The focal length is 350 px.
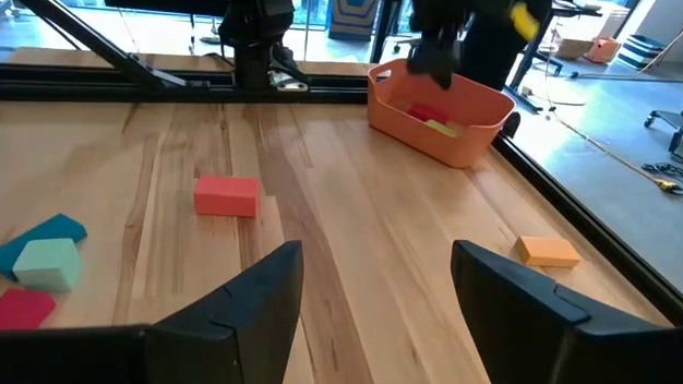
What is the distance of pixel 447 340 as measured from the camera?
0.979ft

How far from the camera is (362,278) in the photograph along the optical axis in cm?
33.5

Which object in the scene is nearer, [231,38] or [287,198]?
[287,198]

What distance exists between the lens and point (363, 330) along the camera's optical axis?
295 millimetres

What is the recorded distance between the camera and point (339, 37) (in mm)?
3387

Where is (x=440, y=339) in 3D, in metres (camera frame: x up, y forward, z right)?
(-0.125, 0.298, 0.084)

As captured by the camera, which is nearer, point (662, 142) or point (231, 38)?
point (231, 38)

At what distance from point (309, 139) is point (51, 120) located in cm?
32.2

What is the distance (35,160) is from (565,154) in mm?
2817

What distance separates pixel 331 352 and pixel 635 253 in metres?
0.365

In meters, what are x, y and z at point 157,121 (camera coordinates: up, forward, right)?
(0.094, 0.481, -0.247)

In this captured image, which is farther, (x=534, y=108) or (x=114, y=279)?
(x=534, y=108)

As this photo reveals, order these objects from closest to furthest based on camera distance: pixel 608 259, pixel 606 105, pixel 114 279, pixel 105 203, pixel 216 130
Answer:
1. pixel 114 279
2. pixel 105 203
3. pixel 608 259
4. pixel 216 130
5. pixel 606 105

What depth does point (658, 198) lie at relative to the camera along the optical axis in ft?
7.211

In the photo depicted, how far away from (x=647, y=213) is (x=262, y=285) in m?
2.687

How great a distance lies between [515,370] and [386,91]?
1.819 feet

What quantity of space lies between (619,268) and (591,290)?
6.1 centimetres

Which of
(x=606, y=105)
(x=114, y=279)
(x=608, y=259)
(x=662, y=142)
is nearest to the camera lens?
(x=114, y=279)

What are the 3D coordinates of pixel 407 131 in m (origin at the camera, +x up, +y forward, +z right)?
(0.087, 0.512, 0.095)

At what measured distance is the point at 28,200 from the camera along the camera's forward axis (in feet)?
1.140

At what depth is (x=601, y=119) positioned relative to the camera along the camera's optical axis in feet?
9.901

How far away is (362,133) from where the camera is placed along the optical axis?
0.539 meters

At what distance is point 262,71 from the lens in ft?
1.778
